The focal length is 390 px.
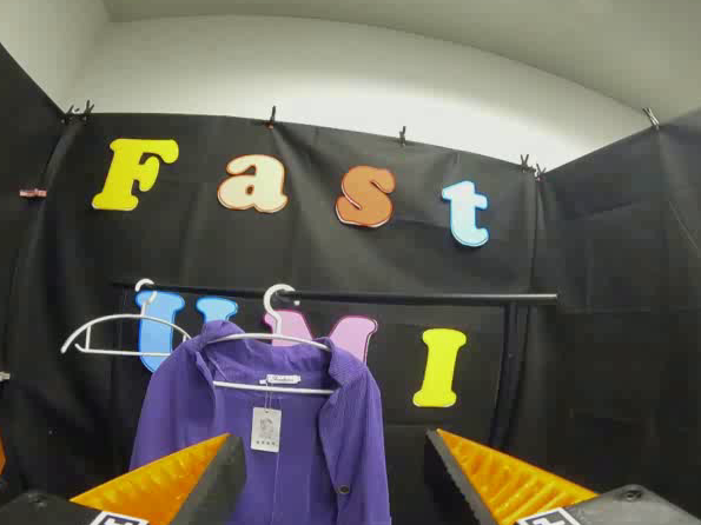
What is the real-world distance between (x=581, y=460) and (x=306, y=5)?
9.352 feet

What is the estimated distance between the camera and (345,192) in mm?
1260

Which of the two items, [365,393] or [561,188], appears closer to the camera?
[365,393]

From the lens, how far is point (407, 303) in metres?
0.528

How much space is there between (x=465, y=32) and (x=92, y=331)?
2.693 meters

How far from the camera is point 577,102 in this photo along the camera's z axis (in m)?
2.149

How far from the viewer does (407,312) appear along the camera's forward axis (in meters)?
1.194

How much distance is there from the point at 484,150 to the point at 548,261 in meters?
0.604

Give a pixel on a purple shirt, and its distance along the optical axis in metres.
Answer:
[289,470], 0.573 metres

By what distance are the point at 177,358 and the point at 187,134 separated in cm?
101.1

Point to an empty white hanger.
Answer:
[113, 331]

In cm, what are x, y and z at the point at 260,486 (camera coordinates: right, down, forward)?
(-15.4, 45.1, 54.8)

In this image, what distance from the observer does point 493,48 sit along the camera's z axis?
2.074m

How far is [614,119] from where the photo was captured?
2.223m

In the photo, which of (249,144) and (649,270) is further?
(249,144)

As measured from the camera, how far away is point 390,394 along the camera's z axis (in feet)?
3.667

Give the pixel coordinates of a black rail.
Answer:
[342, 296]

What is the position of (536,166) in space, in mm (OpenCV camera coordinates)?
(835, -486, 1500)

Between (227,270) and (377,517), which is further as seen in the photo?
(227,270)

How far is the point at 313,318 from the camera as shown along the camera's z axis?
1.114m
